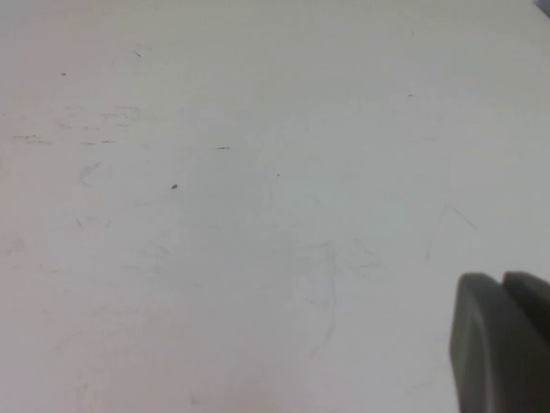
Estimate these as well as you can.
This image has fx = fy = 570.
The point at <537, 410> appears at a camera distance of 71 mm.
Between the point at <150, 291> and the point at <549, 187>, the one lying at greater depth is the point at <549, 187>.
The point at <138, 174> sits 388 mm from the camera.
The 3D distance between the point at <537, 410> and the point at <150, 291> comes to 262 mm.
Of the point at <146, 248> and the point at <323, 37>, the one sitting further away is the point at <323, 37>.
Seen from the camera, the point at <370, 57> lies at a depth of 511 mm.
